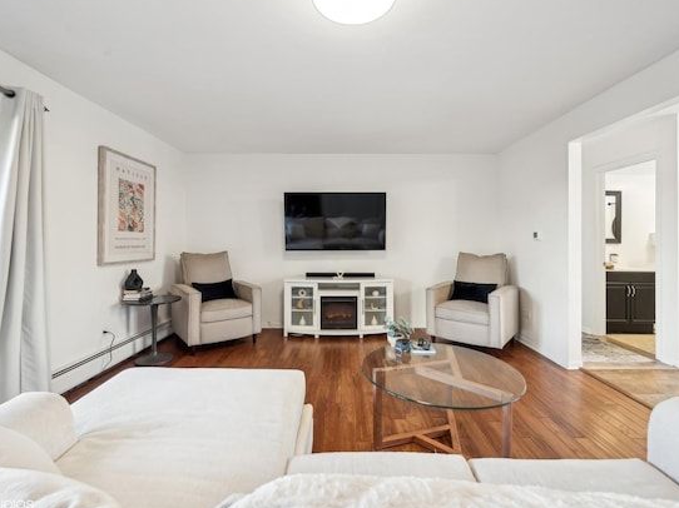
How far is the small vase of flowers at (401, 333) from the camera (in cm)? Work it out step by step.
Opposite edges: (401, 319), (401, 352)
Actual span: about 22.5 cm
Apparent span = 352 - 319 = 33 px
Focal length: about 320 px
Depth = focal length * actual span / apparent span = 320 * 22.5 / 33 = 218.2 cm
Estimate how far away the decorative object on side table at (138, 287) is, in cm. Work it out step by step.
Opposite edges: (136, 269), (136, 301)
Actual span: about 29.8 cm
Apparent span = 301 - 269 = 32 px
Depth = focal length * actual span / apparent span = 320 * 29.8 / 32 = 298.0 cm
